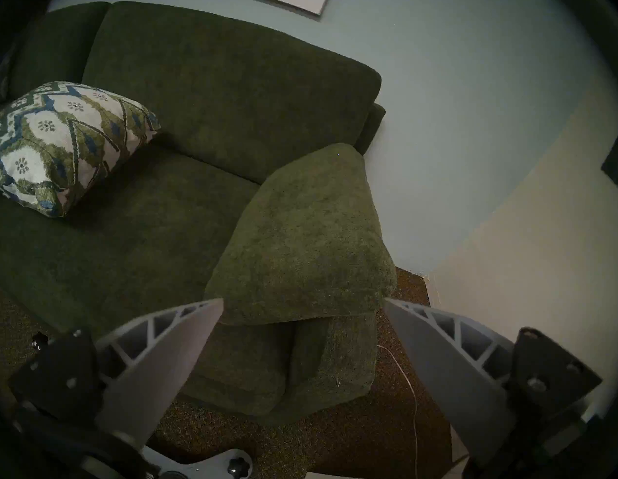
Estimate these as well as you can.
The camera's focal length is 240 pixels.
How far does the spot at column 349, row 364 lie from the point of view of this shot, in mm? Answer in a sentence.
Measured from the camera, the spot at column 349, row 364 is 342 mm away.
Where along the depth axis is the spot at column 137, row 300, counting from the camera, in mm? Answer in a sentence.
Looking through the camera, the spot at column 137, row 300 is about 378 mm away.
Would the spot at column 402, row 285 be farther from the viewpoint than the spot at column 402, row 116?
Yes
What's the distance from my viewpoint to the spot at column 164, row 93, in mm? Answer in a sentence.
The camera is separated from the spot at column 164, row 93 by 629 mm.
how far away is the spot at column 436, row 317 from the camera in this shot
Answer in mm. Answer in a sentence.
The camera depth at the spot at column 436, row 317 is 84 mm.
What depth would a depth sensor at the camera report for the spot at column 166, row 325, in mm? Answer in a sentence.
The camera sees the spot at column 166, row 325 at a depth of 78 mm.
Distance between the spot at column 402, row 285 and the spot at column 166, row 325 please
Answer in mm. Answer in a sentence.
The 3D distance between the spot at column 402, row 285 and the spot at column 166, row 325 comes to 1578 mm.
